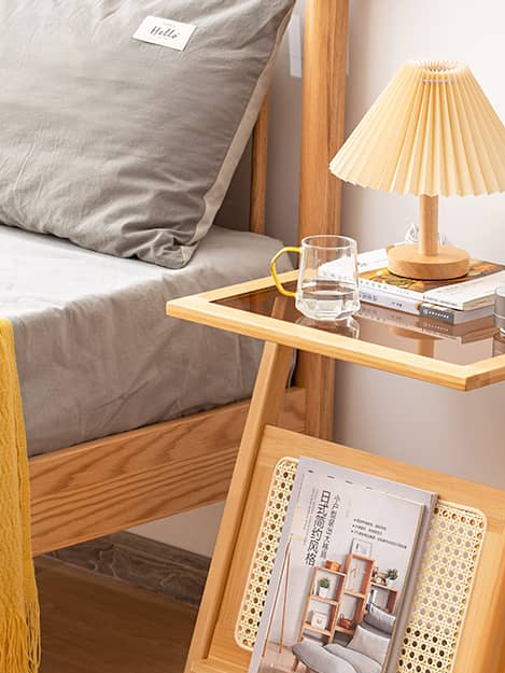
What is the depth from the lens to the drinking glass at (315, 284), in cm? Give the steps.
Edge pixels: (271, 277), (358, 277)
True size across the view: about 9.5 cm
Apparent size = 358 - 271 = 87 px
Focal length: about 2720 px
Distance = focal length * true size / apparent size = 2720 * 9.5 / 87 = 297.0 cm
